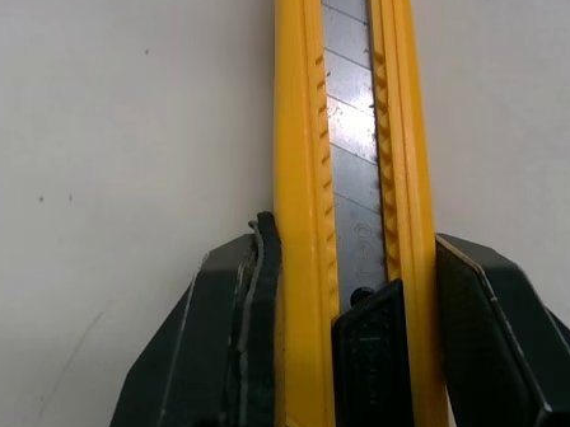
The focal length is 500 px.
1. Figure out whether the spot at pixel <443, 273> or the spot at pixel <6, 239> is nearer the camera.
spot at pixel <443, 273>
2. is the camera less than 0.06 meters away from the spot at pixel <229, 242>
nope
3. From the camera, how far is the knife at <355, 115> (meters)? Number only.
0.099
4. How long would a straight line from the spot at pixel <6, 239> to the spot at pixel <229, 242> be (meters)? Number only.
0.047
